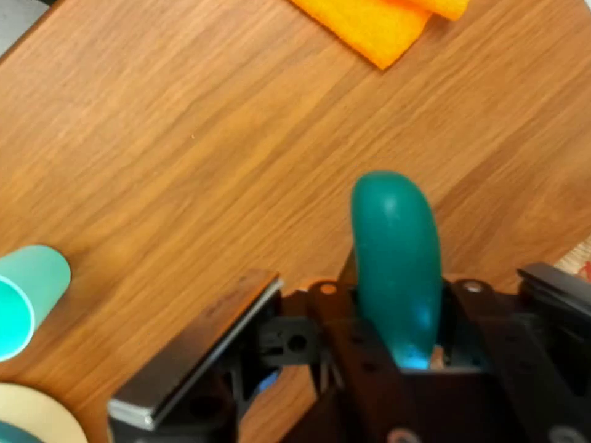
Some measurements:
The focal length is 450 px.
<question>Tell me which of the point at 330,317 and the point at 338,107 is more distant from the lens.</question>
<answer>the point at 338,107</answer>
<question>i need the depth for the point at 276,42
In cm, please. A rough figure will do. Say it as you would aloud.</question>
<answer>twenty-seven centimetres</answer>
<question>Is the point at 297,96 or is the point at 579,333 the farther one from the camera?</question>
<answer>the point at 297,96</answer>
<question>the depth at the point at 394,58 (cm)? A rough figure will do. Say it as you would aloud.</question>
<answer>twenty-seven centimetres</answer>
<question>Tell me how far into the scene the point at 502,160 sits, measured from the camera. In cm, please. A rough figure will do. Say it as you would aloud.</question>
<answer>thirty centimetres</answer>
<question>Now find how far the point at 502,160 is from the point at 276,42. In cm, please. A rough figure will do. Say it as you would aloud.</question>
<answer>seventeen centimetres</answer>
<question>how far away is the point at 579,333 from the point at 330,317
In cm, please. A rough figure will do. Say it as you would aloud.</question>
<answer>six centimetres</answer>
